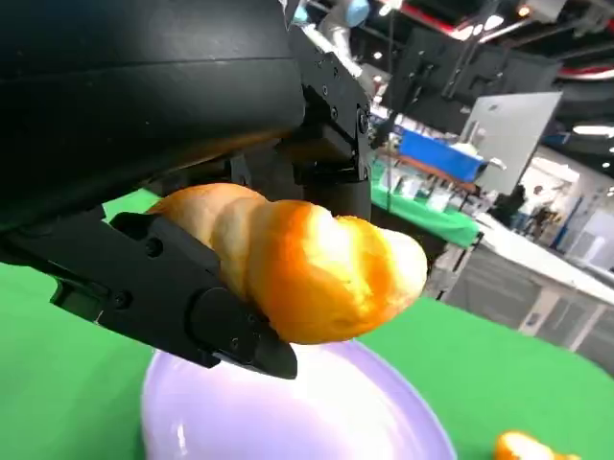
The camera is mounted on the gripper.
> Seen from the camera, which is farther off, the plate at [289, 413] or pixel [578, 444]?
pixel [578, 444]
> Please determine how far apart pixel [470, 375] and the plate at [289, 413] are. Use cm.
24.3
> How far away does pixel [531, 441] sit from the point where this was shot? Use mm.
272
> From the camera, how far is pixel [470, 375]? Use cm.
40.1
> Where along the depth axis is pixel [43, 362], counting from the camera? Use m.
0.213
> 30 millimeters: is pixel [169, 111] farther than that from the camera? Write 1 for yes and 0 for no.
1
